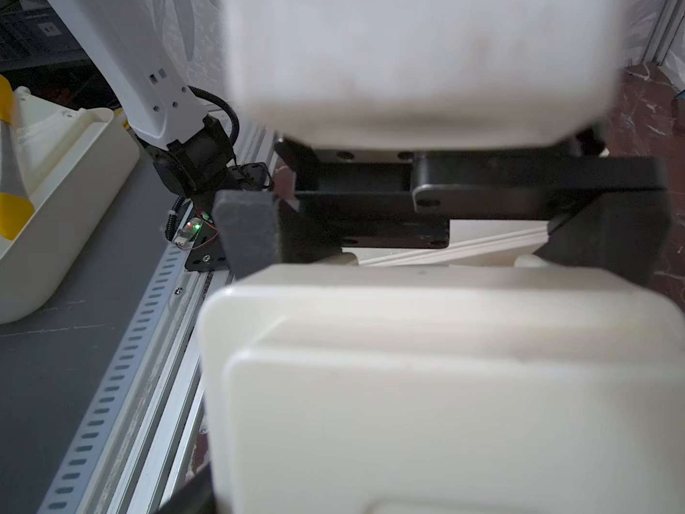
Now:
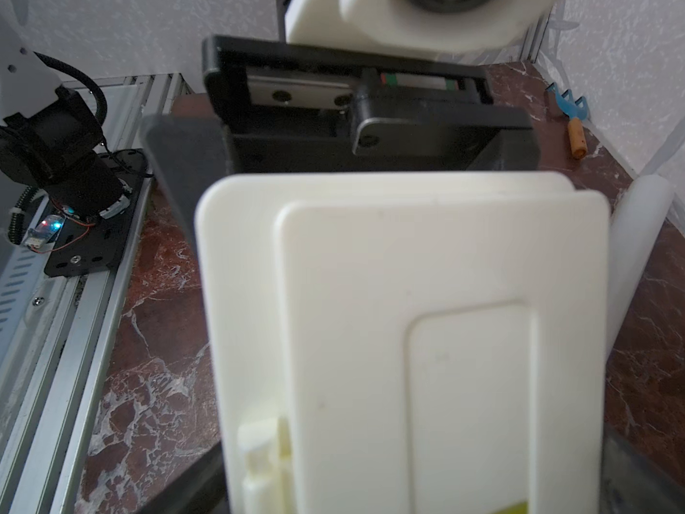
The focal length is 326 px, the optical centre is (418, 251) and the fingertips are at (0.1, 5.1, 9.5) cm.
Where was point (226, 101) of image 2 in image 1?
[296, 161]
